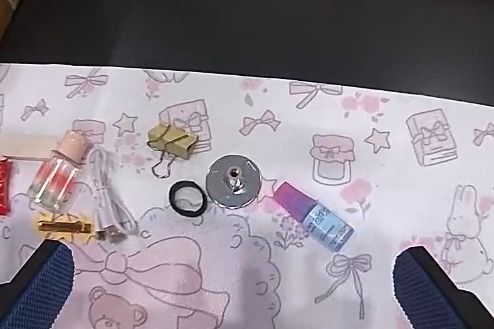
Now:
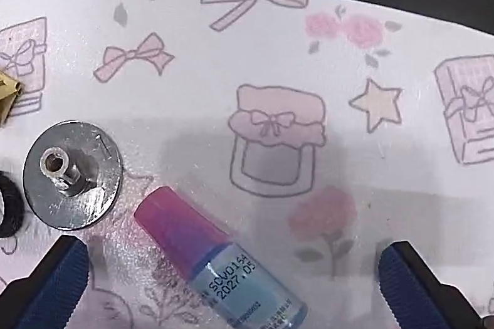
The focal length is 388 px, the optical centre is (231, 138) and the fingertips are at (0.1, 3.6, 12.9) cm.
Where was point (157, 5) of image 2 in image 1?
[267, 95]
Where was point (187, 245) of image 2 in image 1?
[299, 206]
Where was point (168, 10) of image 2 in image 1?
[273, 98]
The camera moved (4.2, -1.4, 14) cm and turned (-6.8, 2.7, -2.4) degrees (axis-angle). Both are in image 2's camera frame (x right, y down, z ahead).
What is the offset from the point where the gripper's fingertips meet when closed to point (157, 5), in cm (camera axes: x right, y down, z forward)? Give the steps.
Match in image 1: (267, 95)
Lens distortion: small
With the camera's turn undone = (267, 95) rotated by (6.8, -2.7, 2.4) degrees = (252, 49)
Disparity in x = 252 - 157 = 95 px
Pixels from centre = 252 - 231 = 21 px
Depth = (focal length * move right - pixels from centre * move ahead) / disparity = (388 * 4.2 - 21 * 14) / 95 = (1629.6 - 294) / 95 = 1335.6 / 95 = 14.1 cm
Right of the camera ≈ -2.9 cm
Down from the camera ≈ -5.1 cm
Offset = (right, down, depth) - fingertips = (-2.9, -5.1, 14.1) - (0.1, 3.6, 12.9) = (-3.0, -8.7, 1.2) cm
If I closed now, would that point be between the fingertips? no
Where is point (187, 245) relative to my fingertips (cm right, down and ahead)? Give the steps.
Match in image 1: (299, 206)
Lens distortion: small
With the camera's turn undone = (299, 206) rotated by (6.8, -2.7, 2.4) degrees = (278, 161)
Disparity in x = 278 - 187 = 91 px
Pixels from centre = 278 - 231 = 47 px
Depth = (focal length * move right - pixels from centre * move ahead) / disparity = (388 * 4.2 - 47 * 14) / 91 = (1629.6 - 658) / 91 = 971.6 / 91 = 10.7 cm
Right of the camera = (x - centre x) * depth / focal length = (187 - 231) * 10.7 / 388 = -1.2 cm
Down from the camera = (y - centre y) * depth / focal length = (245 - 138) * 10.7 / 388 = 3.0 cm
Offset = (right, down, depth) - fingertips = (-1.2, 3.0, 10.7) - (0.1, 3.6, 12.9) = (-1.3, -0.6, -2.2) cm
If I closed now, would that point be between the fingertips? maybe
